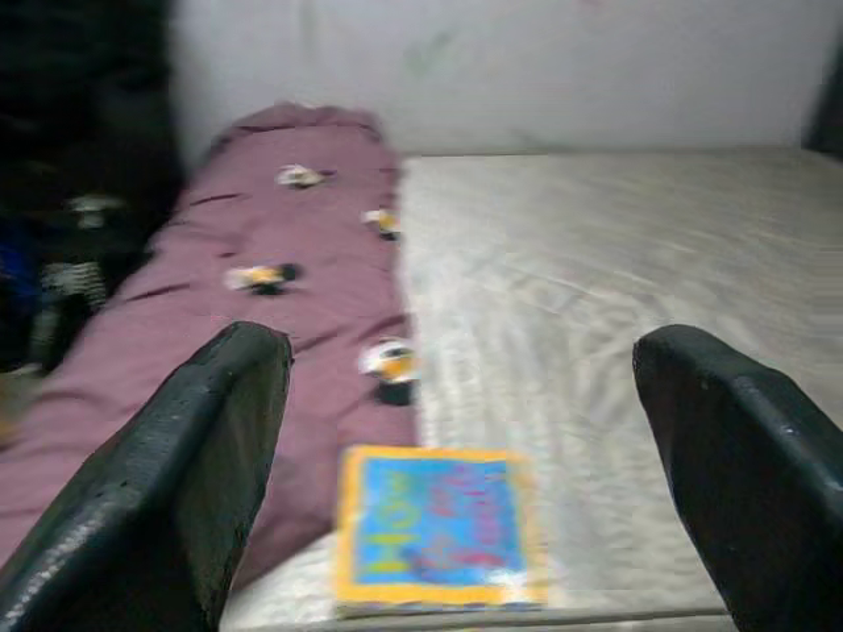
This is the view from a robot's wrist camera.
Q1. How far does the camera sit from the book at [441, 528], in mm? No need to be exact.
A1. 499

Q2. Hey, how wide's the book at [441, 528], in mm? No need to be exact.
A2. 184

